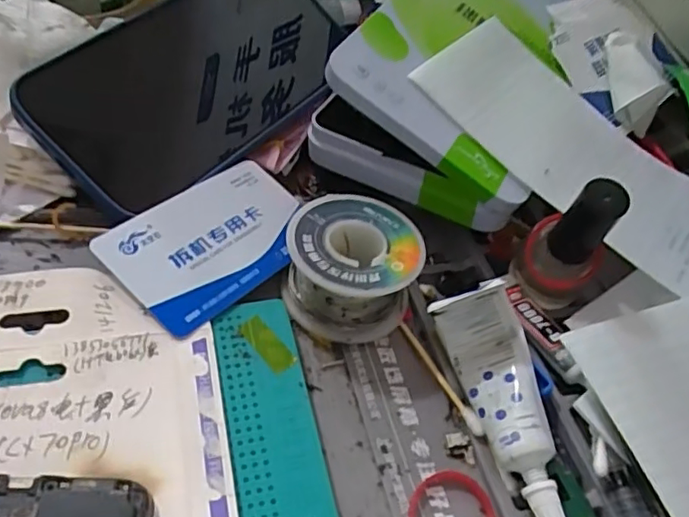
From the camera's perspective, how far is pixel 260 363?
0.216 metres

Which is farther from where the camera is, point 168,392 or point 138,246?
point 138,246

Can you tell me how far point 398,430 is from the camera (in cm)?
21.6

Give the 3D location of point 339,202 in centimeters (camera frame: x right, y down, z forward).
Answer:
(-0.2, -2.3, 24.6)

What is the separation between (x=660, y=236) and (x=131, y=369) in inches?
8.77

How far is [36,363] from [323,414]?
9.9cm

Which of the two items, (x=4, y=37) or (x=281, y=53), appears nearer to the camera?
(x=4, y=37)

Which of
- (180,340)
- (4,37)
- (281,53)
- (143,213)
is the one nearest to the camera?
(180,340)

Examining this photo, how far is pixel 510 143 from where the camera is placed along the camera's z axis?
0.856 ft

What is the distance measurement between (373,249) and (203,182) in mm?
84

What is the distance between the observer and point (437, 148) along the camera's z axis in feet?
0.818

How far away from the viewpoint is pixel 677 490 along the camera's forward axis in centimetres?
18.6

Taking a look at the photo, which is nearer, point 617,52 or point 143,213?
point 143,213

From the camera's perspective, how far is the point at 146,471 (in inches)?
7.08

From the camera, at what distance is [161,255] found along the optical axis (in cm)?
23.2

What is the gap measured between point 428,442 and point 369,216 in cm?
9.1

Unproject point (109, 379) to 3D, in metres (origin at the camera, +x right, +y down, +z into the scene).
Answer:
(-0.079, 0.041, 0.198)

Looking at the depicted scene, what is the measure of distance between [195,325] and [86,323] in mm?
38

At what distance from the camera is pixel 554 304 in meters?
0.260

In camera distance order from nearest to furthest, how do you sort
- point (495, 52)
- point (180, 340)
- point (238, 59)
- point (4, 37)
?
point (180, 340) → point (4, 37) → point (495, 52) → point (238, 59)

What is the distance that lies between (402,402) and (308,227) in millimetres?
76

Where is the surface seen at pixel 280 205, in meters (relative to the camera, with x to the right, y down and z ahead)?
(-0.029, -0.024, 0.264)

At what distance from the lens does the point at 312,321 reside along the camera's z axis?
235mm
